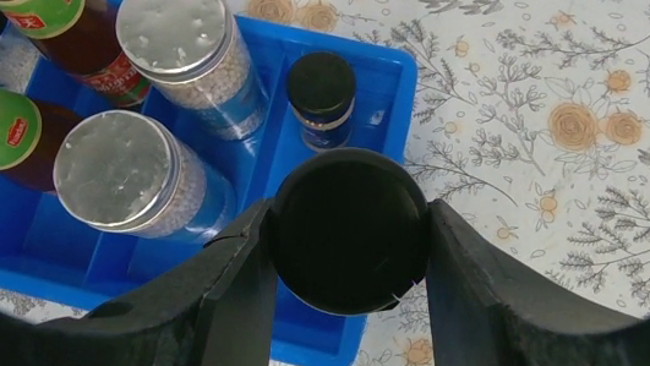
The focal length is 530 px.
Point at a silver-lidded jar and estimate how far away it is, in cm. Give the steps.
Location: (183, 43)
Opposite edges: (160, 90), (234, 23)
Size in the image = sqrt((234 - 160)^2 + (90 - 23)^2) = 100 px
Physical size: about 5.2 cm
Depth = focal length * physical size / size in the image = 530 * 5.2 / 100 = 27.6 cm
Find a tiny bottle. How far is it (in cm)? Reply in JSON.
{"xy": [5, 129], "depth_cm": 25.6}
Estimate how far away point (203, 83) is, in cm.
28.3
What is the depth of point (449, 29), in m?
0.438
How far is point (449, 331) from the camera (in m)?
0.107
